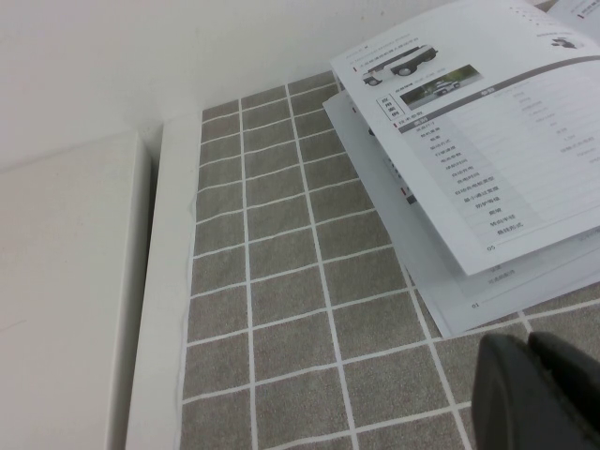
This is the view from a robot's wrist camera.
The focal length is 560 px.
**depth check: the spot at pixel x=462, y=279 beyond the white ledge at x=56, y=309?**
No

**camera distance: the white strip at x=159, y=281 less than the spot at pixel x=466, y=352?**
No

**What's the depth of the spot at pixel x=372, y=159 in this frame?**
43.8 centimetres

